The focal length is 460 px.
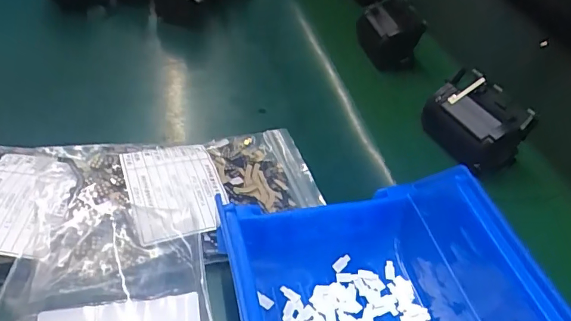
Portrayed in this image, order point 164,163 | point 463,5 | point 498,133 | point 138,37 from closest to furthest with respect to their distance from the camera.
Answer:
point 164,163 < point 498,133 < point 138,37 < point 463,5

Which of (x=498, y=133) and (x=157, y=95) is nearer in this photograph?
(x=498, y=133)

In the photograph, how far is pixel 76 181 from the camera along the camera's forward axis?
0.253 metres

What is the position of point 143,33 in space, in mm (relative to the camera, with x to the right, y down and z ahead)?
(-129, -115, 413)

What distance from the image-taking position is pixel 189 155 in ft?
0.893

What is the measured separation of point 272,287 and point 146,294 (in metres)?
0.060

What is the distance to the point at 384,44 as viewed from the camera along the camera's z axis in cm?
42.2

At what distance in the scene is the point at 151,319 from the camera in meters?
0.219

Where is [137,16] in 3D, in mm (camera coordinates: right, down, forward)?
(-141, -138, 436)

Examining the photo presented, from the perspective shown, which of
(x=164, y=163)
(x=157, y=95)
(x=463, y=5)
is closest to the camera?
(x=164, y=163)

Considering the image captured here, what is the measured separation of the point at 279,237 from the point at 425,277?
8.0 centimetres

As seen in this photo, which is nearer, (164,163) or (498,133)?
(164,163)

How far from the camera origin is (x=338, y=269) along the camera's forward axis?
0.772 ft

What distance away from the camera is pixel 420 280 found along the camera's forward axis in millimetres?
233

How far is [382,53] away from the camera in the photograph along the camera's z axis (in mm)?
422

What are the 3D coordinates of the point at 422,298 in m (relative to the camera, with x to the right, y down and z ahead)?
(0.068, 0.069, 0.227)

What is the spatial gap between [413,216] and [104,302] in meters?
0.157

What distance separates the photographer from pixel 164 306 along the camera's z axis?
0.718 feet

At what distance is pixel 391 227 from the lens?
0.775 feet

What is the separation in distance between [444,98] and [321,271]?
0.181m

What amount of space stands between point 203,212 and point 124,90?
18.7 centimetres

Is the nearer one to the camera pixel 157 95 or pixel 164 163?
pixel 164 163

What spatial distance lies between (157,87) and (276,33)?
12.6 centimetres
